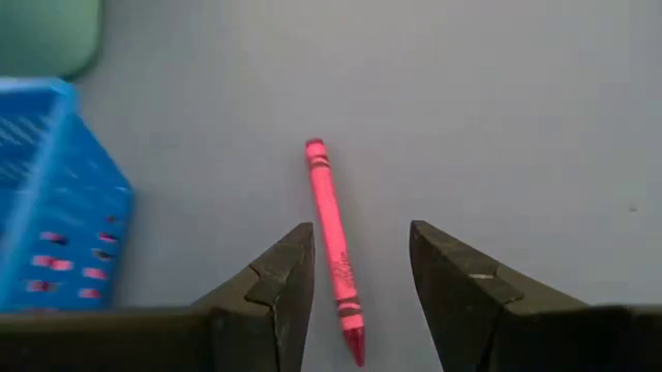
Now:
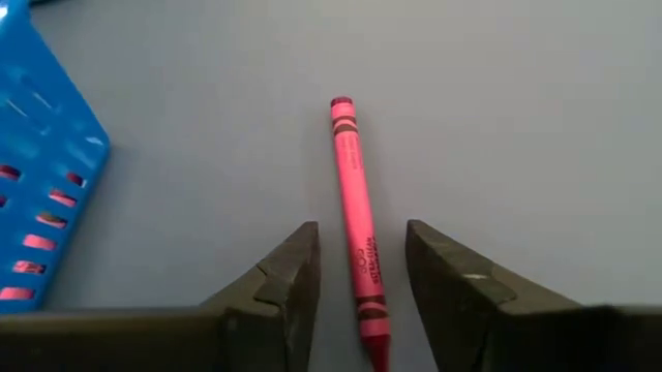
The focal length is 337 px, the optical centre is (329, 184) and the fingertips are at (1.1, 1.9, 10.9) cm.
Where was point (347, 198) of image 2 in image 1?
[323, 221]
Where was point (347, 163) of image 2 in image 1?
[321, 192]
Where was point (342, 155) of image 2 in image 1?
[318, 186]
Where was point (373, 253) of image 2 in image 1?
[347, 264]
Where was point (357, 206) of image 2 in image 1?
[332, 226]
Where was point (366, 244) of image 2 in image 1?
[340, 257]
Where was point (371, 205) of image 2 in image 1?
[343, 225]
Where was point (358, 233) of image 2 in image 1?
[333, 248]
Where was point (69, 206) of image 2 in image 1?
[112, 243]
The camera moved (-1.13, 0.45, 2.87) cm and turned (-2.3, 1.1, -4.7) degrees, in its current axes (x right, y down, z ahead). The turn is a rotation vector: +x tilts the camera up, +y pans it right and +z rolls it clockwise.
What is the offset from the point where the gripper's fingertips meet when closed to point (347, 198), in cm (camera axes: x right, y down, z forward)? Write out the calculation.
Match in image 1: (323, 221)
Lens distortion: small
Corrected for the turn = (323, 221) rotated by (2.3, -1.1, 4.7) degrees = (314, 207)
Parallax in x = 314 − 347 = -33 px
Pixels from centre = 314 − 329 = -15 px
Depth = (focal length × move right − pixels from centre × move ahead) ÷ parallax = (337 × (-1.13) − (-15) × 2.87) ÷ (-33) = (-380.81 − (-43.05)) ÷ (-33) = -337.76 ÷ (-33) = 10.2 cm
Right of the camera = (x − centre x) × depth ÷ focal length = (347 − 329) × 10.2 ÷ 337 = 0.5 cm
Down from the camera = (y − centre y) × depth ÷ focal length = (198 − 184) × 10.2 ÷ 337 = 0.4 cm
Offset = (right, down, depth) − fingertips = (0.5, 0.4, 10.2) − (1.1, 1.9, 10.9) = (-0.6, -1.5, -0.7) cm
Between the fingers? maybe
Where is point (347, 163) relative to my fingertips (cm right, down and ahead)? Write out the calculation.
Match in image 1: (321, 192)
Lens distortion: small
Corrected for the turn = (321, 192) rotated by (2.3, -1.1, 4.7) degrees = (314, 178)
Parallax in x = 314 − 347 = -33 px
Pixels from centre = 314 − 329 = -15 px
Depth = (focal length × move right − pixels from centre × move ahead) ÷ parallax = (337 × (-1.13) − (-15) × 2.87) ÷ (-33) = (-380.81 − (-43.05)) ÷ (-33) = -337.76 ÷ (-33) = 10.2 cm
Right of the camera = (x − centre x) × depth ÷ focal length = (347 − 329) × 10.2 ÷ 337 = 0.5 cm
Down from the camera = (y − centre y) × depth ÷ focal length = (163 − 184) × 10.2 ÷ 337 = -0.6 cm
Offset = (right, down, depth) − fingertips = (0.5, -0.6, 10.2) − (1.1, 1.9, 10.9) = (-0.6, -2.5, -0.7) cm
Between the fingers? no
